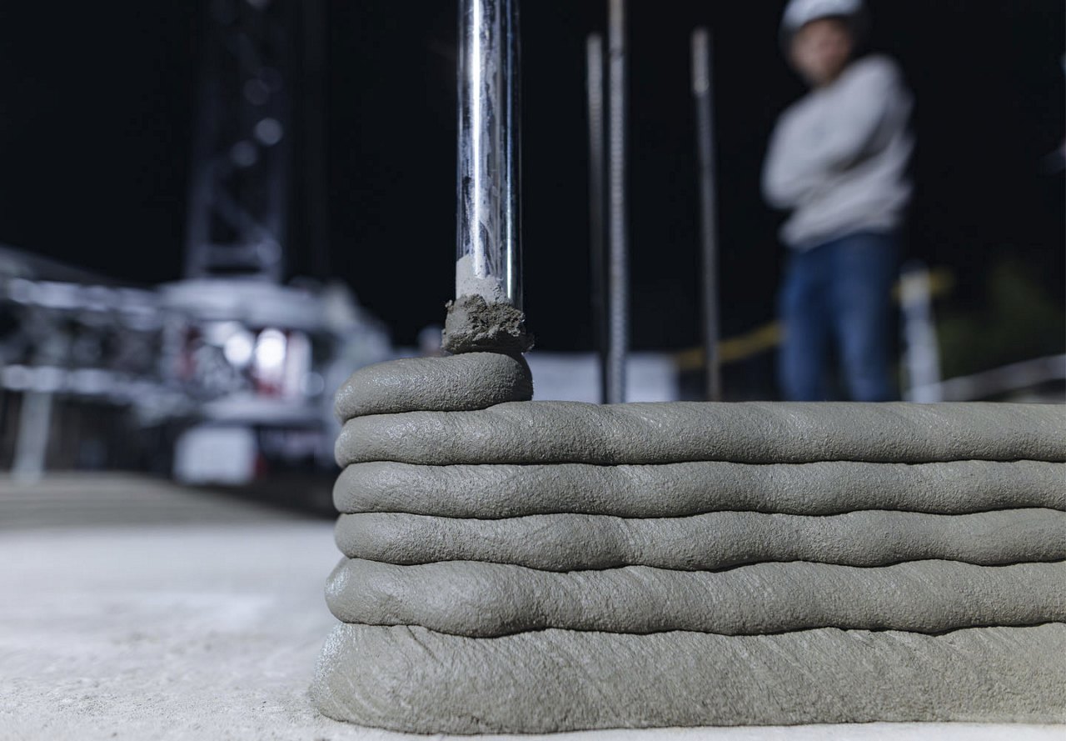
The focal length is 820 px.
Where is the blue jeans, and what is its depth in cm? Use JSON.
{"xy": [838, 317], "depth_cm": 242.8}
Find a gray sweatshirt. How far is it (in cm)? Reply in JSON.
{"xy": [844, 157], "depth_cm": 247.6}
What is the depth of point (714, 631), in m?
1.489
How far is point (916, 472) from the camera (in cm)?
160.4
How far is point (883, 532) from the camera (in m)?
1.559
